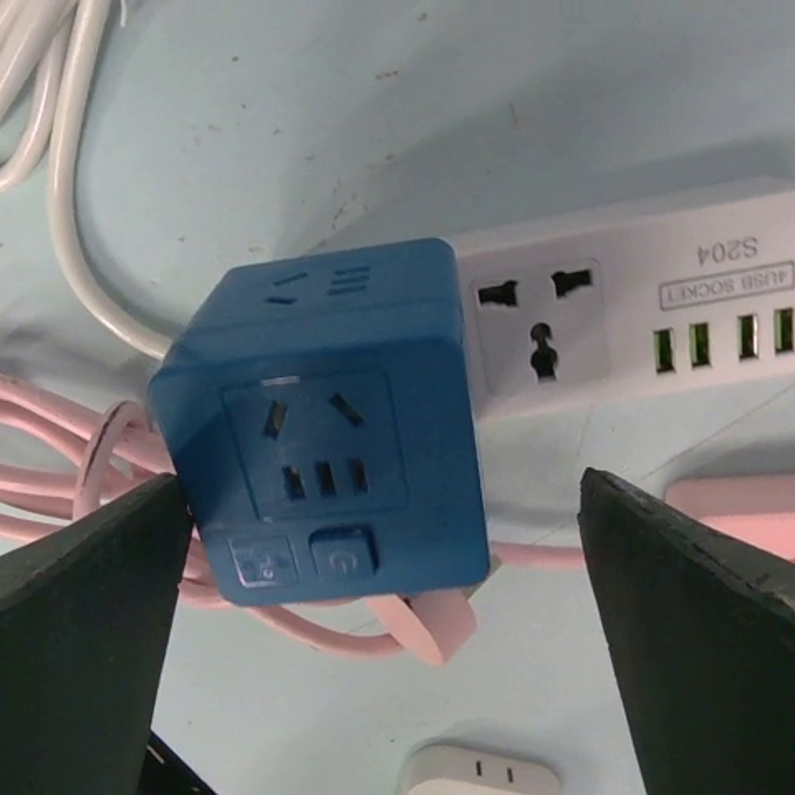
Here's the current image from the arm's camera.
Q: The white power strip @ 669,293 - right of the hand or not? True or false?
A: true
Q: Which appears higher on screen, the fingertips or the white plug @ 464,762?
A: the fingertips
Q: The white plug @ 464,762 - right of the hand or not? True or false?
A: true
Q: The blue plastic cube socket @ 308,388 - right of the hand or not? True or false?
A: false
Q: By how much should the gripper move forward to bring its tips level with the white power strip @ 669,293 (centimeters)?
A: 5.8 cm
